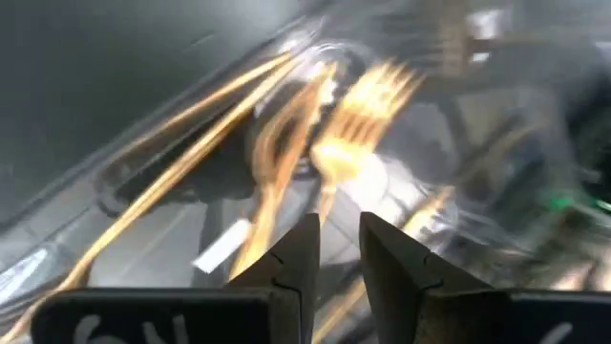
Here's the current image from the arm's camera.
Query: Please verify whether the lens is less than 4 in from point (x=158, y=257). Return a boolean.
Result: false
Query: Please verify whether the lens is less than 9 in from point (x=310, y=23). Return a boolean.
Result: true
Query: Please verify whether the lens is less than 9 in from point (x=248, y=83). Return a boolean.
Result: true
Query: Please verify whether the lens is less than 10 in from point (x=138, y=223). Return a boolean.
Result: true
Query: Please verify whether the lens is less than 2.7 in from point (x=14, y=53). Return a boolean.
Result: false
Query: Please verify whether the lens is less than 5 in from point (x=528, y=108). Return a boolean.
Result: false
